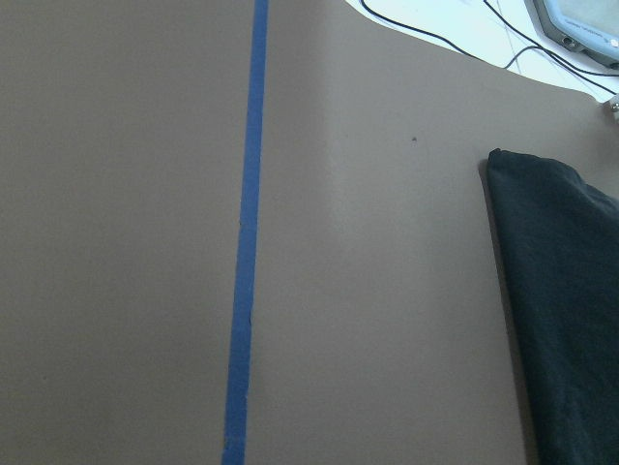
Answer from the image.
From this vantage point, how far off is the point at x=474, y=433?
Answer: Roughly 0.245m.
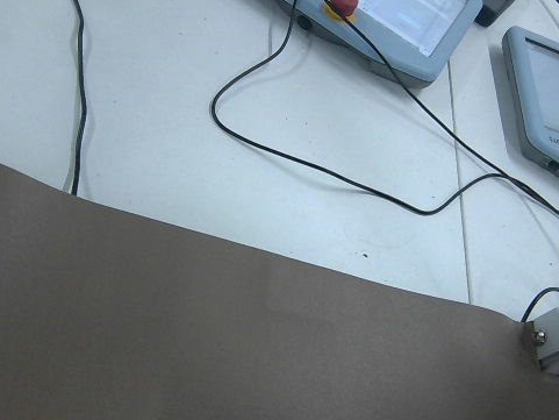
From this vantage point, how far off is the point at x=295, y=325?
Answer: Roughly 0.276m.
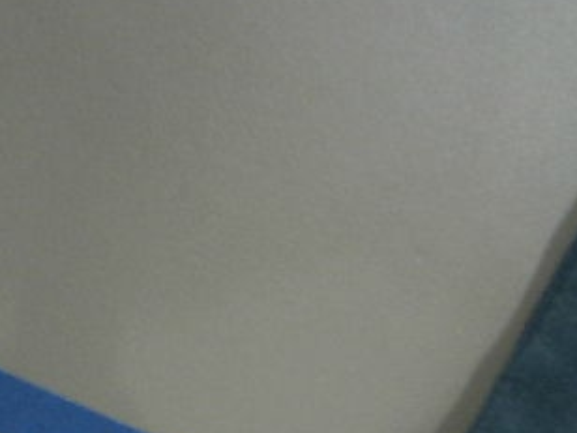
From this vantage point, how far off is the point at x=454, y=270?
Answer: Roughly 0.154m.
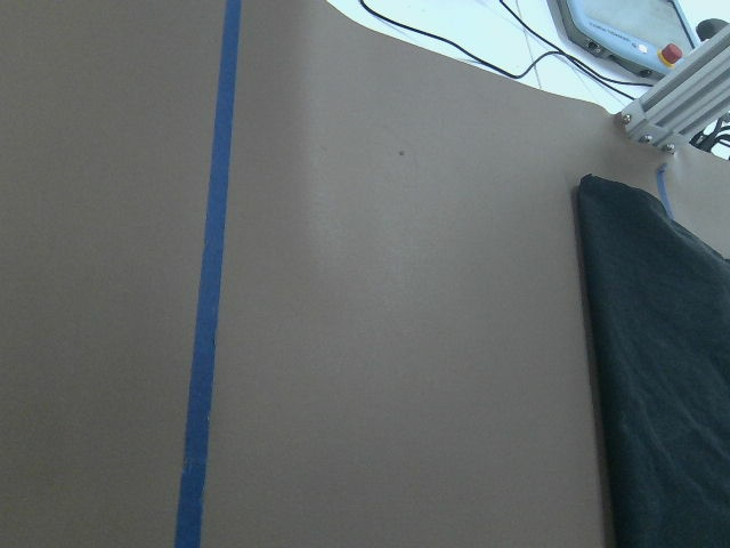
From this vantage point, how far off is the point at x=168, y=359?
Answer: Roughly 0.242m.
